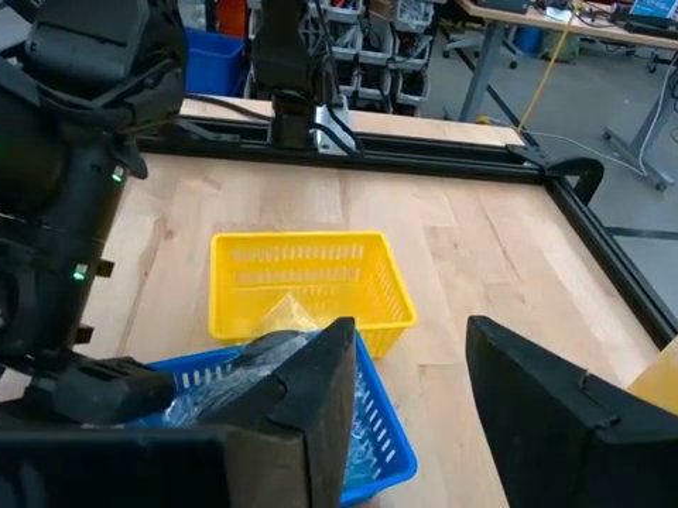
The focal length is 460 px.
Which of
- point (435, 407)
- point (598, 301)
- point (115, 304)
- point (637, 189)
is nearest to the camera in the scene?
point (435, 407)

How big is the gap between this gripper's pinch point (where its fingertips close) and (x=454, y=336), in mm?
321

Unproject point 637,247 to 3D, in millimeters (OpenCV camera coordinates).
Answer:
(1442, -31, 2110)

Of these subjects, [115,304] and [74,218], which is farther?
[115,304]

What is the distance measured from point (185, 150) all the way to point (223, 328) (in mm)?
306

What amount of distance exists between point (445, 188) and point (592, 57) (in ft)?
16.95

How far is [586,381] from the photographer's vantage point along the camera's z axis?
0.07 metres

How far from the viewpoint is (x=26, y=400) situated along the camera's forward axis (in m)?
0.23

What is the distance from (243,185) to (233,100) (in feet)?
0.75

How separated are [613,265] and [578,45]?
4.98 m

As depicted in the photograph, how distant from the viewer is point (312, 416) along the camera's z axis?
2.43 inches

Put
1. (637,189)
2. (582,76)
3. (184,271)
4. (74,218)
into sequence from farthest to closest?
(582,76) > (637,189) > (184,271) > (74,218)

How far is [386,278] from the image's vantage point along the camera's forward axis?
39.1 centimetres

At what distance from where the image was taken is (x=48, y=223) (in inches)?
9.59

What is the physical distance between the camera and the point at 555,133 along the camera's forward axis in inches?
118.42

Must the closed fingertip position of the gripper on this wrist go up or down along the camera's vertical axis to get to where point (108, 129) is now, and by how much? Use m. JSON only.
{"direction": "up", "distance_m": 0.087}

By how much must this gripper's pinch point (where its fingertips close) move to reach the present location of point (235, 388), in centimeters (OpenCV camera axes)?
(-7.7, 5.9, 16.0)

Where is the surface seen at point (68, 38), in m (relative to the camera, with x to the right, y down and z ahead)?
(-0.145, -0.116, 0.253)

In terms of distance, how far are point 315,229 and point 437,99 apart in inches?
113.02

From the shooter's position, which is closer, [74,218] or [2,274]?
[2,274]

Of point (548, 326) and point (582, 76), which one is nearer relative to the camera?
point (548, 326)

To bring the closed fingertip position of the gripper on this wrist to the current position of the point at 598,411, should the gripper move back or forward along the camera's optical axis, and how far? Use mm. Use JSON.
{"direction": "back", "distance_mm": 49}

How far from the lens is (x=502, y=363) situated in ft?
0.27

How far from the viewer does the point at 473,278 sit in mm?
477

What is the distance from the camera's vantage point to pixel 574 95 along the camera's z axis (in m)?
3.67

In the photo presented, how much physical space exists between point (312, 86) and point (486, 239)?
0.27m

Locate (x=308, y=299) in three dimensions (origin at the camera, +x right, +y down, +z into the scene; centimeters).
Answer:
(-2.7, 4.2, 41.8)
